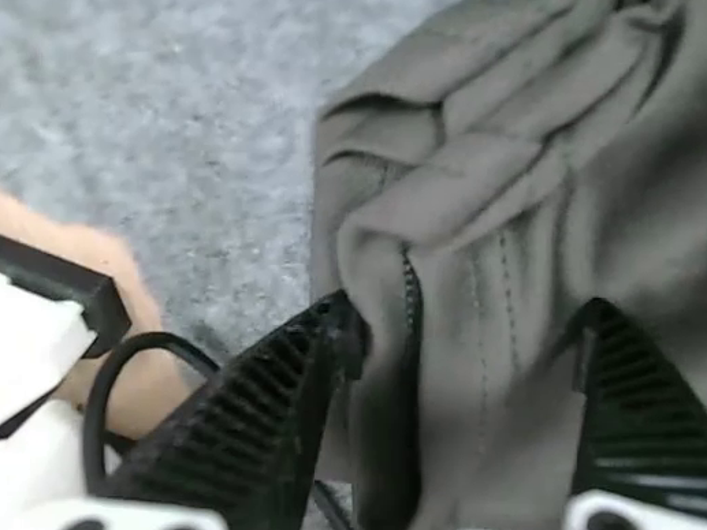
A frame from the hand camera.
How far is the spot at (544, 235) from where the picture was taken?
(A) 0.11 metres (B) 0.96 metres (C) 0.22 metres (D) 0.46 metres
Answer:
A
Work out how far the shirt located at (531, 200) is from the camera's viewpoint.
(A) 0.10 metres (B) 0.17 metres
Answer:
A
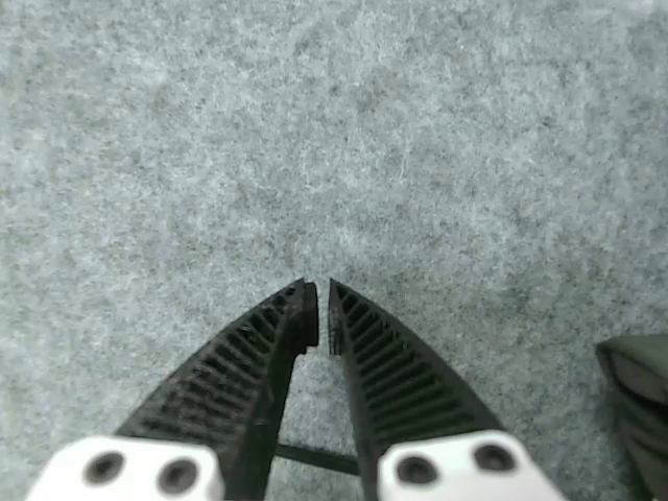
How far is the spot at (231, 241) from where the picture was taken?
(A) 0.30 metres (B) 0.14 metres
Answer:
B
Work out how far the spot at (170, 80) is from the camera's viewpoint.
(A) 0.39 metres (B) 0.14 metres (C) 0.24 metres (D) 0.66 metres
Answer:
B
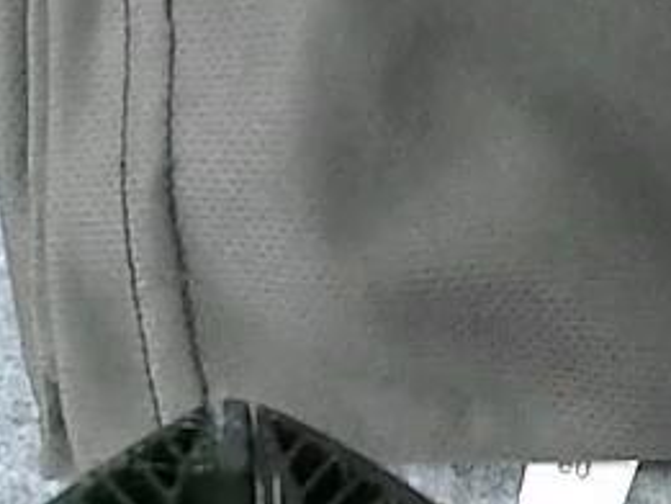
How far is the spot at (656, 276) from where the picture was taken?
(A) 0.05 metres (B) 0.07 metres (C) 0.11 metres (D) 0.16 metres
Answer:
D
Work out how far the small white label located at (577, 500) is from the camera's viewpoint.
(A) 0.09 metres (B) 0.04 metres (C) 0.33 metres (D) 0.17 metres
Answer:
D
